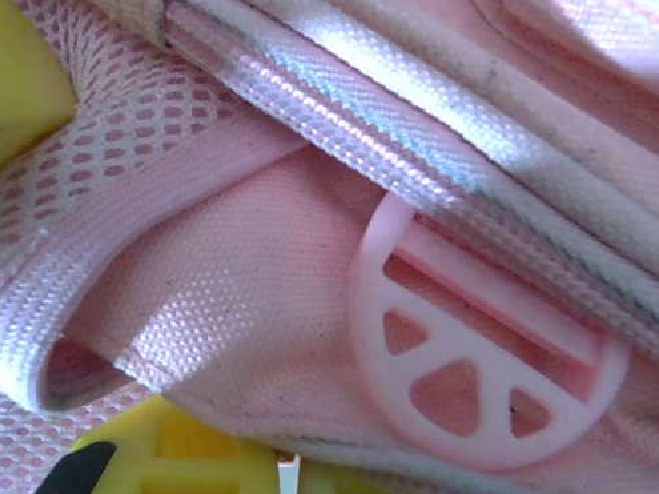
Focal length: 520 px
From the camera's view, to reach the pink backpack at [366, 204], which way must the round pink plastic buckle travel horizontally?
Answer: left
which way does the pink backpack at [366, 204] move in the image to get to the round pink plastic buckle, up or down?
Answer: down
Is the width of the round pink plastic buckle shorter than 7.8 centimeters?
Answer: yes
